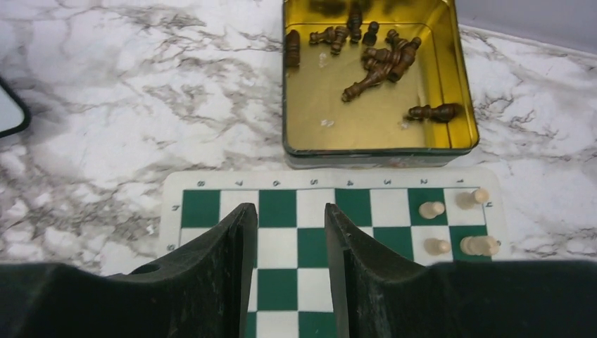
Question: How distant is the gold tin near x=324, y=91 from the gripper fingertips?
Options: 61 mm | 33 mm | 113 mm | 209 mm
Answer: 209 mm

